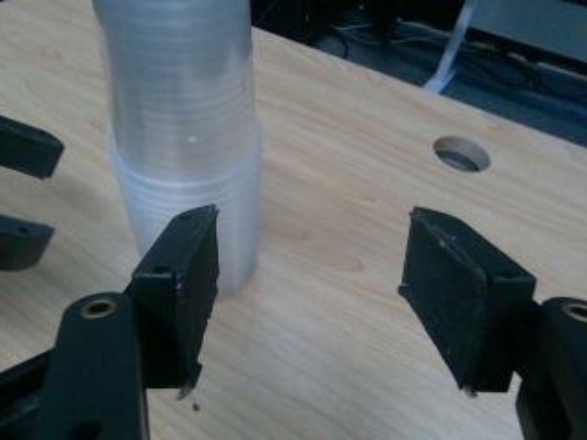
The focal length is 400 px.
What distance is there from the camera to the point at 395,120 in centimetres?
38.6

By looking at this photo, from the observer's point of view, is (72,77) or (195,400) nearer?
(195,400)

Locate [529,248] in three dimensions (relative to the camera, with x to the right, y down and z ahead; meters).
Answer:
(0.169, 0.020, 0.294)

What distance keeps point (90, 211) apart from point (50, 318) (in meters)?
0.08

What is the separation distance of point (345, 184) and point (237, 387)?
0.578 feet

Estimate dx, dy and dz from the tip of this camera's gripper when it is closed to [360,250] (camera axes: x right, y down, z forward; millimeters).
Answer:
(42, 14, 162)

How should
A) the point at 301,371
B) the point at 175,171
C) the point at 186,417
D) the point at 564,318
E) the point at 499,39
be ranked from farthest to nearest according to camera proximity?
the point at 499,39, the point at 301,371, the point at 186,417, the point at 175,171, the point at 564,318

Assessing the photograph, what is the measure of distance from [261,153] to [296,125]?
0.584 feet

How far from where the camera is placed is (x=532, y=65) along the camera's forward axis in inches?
72.01

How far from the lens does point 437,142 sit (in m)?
0.37

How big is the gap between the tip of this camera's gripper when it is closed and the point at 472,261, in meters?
0.05

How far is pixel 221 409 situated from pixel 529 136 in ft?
1.21

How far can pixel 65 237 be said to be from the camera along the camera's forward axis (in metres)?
0.25

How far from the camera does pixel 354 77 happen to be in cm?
43.0

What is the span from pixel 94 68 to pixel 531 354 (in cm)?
43.5

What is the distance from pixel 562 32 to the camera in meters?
1.35

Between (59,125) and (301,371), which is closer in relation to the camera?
(301,371)

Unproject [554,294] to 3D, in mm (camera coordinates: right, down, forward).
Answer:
(171, 49, 270)

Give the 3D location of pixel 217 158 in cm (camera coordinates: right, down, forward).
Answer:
(-3.2, -2.5, 16.4)

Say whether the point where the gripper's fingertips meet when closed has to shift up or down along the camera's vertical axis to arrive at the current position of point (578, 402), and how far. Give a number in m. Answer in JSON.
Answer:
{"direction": "down", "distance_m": 0.018}

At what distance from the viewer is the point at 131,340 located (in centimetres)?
5.9

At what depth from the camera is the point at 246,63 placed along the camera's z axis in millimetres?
153

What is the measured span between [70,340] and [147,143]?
11.5 cm

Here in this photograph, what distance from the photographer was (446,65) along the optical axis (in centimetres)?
156.8

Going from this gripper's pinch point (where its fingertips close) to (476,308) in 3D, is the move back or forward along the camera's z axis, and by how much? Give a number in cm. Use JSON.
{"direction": "back", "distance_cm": 3.8}

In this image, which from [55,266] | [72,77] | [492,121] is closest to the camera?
[55,266]

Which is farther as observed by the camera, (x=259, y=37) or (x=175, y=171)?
(x=259, y=37)
